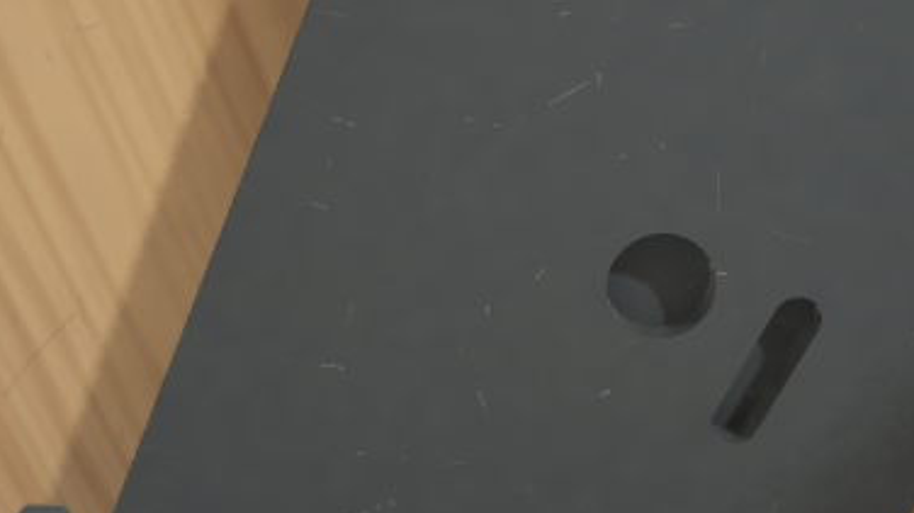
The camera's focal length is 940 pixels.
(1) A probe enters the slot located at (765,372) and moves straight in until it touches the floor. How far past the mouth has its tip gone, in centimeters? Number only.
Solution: 0.6
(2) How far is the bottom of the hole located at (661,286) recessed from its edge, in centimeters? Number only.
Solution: 0.6
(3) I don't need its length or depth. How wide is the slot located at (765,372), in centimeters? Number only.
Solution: 0.8
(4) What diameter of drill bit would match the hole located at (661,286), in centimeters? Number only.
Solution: 1.7
